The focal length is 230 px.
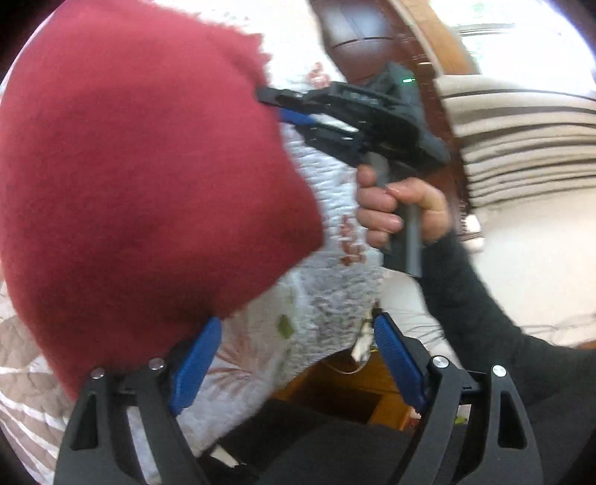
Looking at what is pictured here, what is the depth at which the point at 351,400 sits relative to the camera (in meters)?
1.229

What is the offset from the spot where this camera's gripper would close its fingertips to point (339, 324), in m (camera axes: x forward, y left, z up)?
(0.280, -0.077, -0.096)

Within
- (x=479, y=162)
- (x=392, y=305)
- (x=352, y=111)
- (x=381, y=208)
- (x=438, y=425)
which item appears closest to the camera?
(x=438, y=425)

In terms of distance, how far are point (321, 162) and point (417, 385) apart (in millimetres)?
334

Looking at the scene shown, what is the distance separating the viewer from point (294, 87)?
0.277m

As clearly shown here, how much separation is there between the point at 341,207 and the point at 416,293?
96.8 centimetres

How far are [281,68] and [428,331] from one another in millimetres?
1323

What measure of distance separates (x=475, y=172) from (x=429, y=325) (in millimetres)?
846

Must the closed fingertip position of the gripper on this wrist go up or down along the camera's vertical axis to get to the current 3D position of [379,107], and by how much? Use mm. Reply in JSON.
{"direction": "up", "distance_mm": 131}

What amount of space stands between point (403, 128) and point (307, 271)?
26.6cm

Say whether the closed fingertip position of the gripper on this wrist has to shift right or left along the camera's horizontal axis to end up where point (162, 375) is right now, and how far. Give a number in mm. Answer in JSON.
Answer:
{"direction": "left", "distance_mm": 49}

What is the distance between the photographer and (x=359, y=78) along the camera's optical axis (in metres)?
0.658

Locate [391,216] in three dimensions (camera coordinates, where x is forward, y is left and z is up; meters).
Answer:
(0.172, -0.075, 0.030)

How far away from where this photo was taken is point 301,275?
353 millimetres

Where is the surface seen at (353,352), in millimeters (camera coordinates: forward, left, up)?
(1220, -319, -569)

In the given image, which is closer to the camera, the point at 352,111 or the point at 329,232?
the point at 352,111

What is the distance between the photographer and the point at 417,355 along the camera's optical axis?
0.260 feet

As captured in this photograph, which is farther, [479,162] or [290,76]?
[479,162]

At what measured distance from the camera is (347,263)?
387 mm

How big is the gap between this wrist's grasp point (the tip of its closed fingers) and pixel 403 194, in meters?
0.121

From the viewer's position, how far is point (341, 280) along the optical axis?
0.391 metres

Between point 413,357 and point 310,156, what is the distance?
1.042ft

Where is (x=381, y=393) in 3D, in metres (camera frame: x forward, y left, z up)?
(1.071, -0.472, -0.787)

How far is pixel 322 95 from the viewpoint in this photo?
0.383 ft

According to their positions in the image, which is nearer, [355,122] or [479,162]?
[355,122]

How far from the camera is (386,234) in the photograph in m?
0.180

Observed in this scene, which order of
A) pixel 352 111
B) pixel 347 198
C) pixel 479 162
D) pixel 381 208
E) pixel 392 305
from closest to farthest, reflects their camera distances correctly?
1. pixel 352 111
2. pixel 381 208
3. pixel 347 198
4. pixel 479 162
5. pixel 392 305
